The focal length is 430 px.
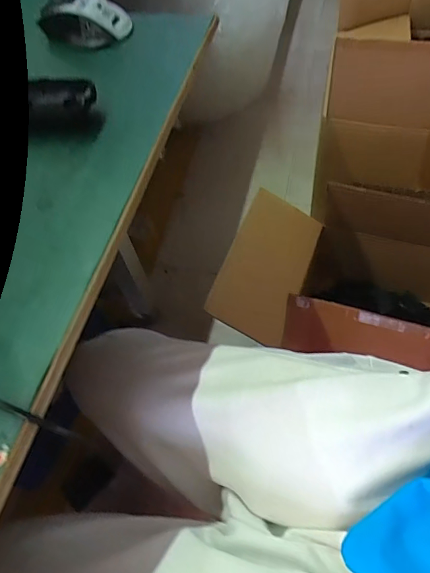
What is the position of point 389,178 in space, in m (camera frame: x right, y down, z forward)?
(0.404, -0.250, 0.983)

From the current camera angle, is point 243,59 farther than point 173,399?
Yes

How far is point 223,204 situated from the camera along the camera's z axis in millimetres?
1757

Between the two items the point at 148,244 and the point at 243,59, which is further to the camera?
the point at 148,244

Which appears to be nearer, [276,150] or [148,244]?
[276,150]

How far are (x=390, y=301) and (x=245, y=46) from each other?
2.673ft

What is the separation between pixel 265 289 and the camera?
0.82m

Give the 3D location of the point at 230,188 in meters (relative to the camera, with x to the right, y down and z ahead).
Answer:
(0.063, -0.396, 1.734)

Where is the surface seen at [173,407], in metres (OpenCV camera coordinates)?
(-0.041, 0.117, 0.418)

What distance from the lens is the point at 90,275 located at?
1.060 ft

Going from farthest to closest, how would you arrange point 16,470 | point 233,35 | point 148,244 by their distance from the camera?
point 148,244 → point 233,35 → point 16,470

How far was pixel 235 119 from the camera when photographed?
1.52 meters

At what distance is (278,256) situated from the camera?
2.765 ft

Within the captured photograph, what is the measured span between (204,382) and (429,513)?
0.677 ft

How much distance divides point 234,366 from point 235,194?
1423mm

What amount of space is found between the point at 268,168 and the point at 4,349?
49.19 inches

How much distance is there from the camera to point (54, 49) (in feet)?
1.76

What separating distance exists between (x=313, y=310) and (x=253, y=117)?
1061 millimetres

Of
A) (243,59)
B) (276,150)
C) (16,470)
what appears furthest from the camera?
(276,150)

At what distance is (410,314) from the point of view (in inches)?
39.02

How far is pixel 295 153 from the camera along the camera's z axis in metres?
1.40

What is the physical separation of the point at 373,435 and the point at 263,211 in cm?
60.0

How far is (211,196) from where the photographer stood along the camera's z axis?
171.7 cm
